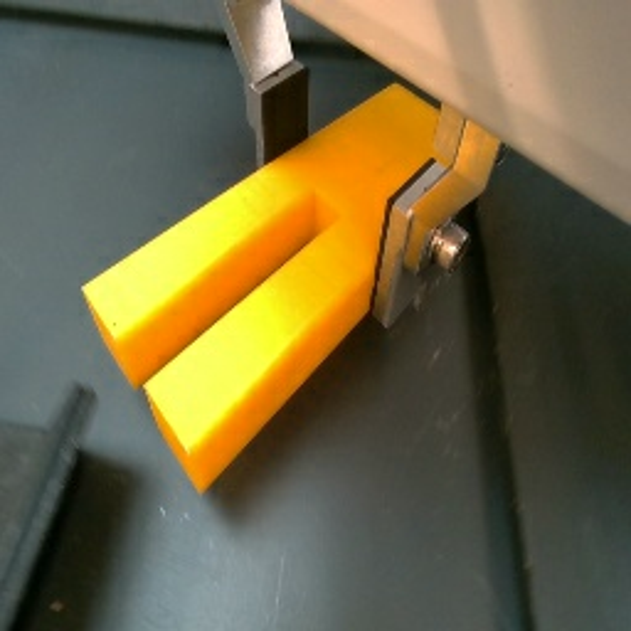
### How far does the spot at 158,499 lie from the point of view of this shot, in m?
0.123 metres

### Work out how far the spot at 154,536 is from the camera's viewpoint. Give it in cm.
11.8 centimetres

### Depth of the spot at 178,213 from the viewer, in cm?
18.2 centimetres

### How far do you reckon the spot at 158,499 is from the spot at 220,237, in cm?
6.6 centimetres

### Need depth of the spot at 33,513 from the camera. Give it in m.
0.086 metres

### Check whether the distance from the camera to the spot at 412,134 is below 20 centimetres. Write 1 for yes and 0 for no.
1

